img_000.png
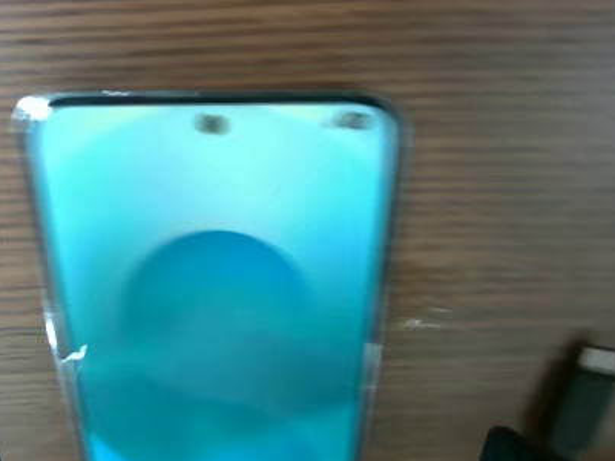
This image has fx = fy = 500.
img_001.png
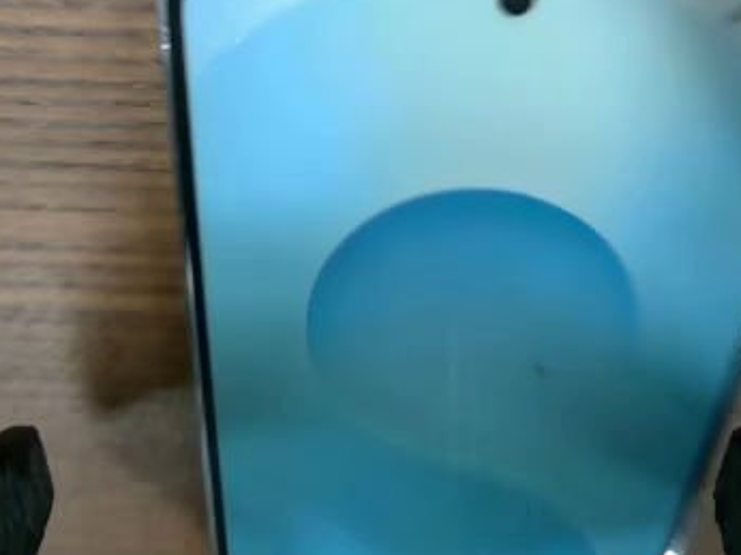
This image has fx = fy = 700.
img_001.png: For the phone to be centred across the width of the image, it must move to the left.
